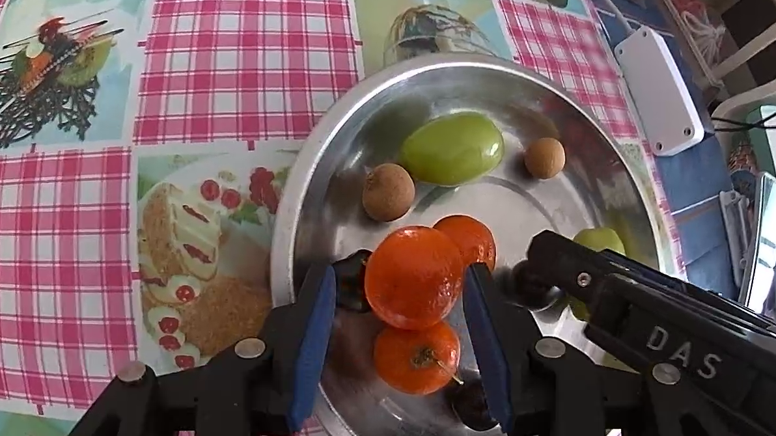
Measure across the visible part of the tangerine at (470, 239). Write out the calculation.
True size ≈ 3.2 cm
Edges: (452, 215), (492, 270)
Apparent size = √((492 - 452)² + (270 - 215)²) = 68 px
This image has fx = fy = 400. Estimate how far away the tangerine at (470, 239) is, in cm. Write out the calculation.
Depth = focal length · true size / apparent size = 400 · 3.2 / 68 = 18.8 cm
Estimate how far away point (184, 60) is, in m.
0.188
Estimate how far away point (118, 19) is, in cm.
18.0
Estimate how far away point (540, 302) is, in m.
0.196
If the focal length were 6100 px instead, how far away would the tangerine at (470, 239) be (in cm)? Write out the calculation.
Depth = focal length · true size / apparent size = 6100 · 3.2 / 68 = 287.1 cm
